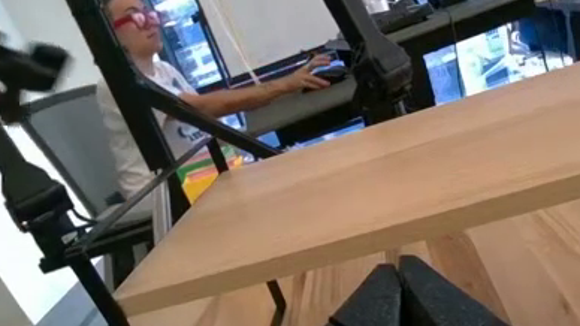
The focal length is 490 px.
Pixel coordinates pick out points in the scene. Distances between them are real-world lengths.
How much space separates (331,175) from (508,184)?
126mm

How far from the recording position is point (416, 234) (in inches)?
8.39

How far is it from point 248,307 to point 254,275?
0.30 m

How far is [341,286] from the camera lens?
481 mm

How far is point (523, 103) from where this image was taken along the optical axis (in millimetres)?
302

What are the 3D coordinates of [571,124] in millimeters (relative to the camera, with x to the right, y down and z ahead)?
(150, -21, 242)

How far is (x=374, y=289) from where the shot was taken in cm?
8.2

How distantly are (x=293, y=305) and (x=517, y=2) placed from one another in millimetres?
985

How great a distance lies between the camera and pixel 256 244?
252 millimetres

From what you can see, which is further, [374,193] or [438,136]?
[438,136]

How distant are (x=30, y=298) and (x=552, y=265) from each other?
3.67 metres

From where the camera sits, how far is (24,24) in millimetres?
3305

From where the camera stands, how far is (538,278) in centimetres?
36.1

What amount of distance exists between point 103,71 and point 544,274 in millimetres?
646

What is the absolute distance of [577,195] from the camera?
0.635 feet

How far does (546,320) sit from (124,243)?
2.449ft

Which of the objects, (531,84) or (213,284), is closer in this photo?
(213,284)

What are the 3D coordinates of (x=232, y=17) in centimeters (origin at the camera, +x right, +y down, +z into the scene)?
(-38.9, -101.9, 354.0)

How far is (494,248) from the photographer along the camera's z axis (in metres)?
0.43

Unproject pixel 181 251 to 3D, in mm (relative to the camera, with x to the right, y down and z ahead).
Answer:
(-61, 52, 286)

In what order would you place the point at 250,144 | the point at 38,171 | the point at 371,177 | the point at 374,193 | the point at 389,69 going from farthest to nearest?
the point at 38,171 > the point at 250,144 > the point at 389,69 > the point at 371,177 > the point at 374,193

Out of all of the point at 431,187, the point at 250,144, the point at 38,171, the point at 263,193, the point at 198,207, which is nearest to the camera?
the point at 431,187

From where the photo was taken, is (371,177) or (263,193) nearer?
(371,177)
